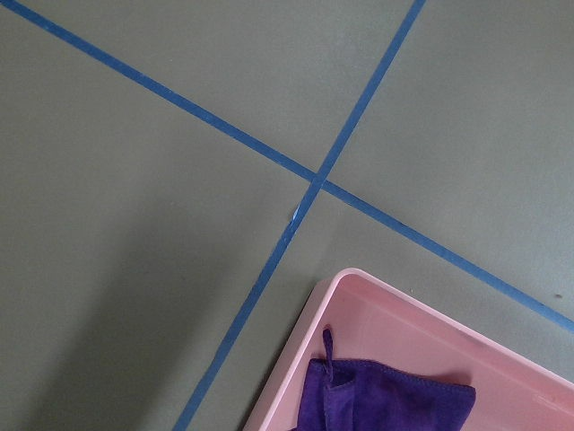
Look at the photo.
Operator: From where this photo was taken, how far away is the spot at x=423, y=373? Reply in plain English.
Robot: The spot at x=423, y=373 is at a depth of 37.9 cm.
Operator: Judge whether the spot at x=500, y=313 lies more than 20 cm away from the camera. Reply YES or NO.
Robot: YES.
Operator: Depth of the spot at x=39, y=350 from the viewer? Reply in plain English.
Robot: The estimated depth of the spot at x=39, y=350 from the camera is 34.9 cm.
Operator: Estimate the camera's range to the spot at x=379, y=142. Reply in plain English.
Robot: Looking through the camera, the spot at x=379, y=142 is about 40.2 cm away.
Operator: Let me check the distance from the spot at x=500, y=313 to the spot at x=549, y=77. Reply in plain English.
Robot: The distance from the spot at x=500, y=313 to the spot at x=549, y=77 is 24.9 cm.
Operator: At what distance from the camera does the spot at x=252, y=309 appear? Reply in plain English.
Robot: The spot at x=252, y=309 is at a depth of 37.2 cm.
